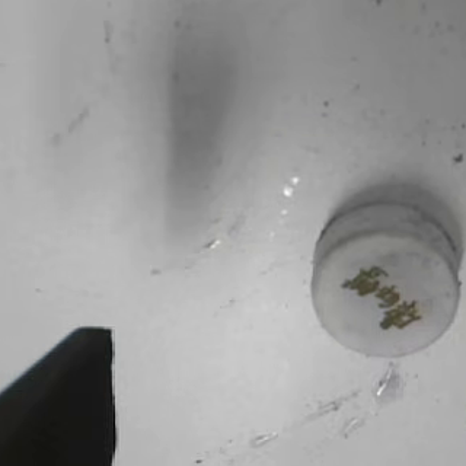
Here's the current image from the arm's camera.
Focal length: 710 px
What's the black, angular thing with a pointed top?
Probably a finger of the gripper

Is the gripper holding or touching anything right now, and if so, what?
The gripper doesn't appear to be holding anything; only a dark finger is visible, with nothing against it.

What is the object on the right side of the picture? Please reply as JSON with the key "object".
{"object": "round white cap with gold characters on top"}

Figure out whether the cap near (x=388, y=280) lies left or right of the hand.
right

